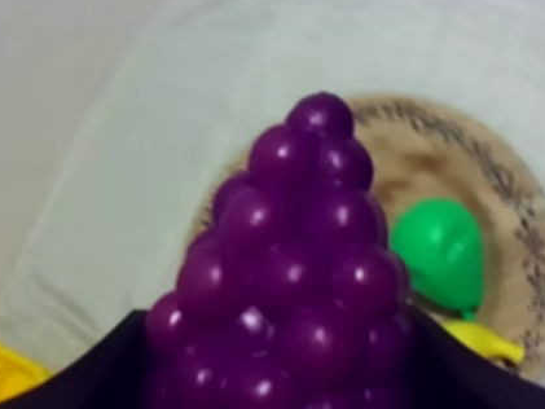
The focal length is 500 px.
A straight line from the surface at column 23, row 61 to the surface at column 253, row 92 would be 269 millimetres long.
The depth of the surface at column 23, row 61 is 509 millimetres.
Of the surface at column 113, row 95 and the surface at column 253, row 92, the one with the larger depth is the surface at column 113, row 95.
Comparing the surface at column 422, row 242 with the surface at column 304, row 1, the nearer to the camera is the surface at column 422, row 242.
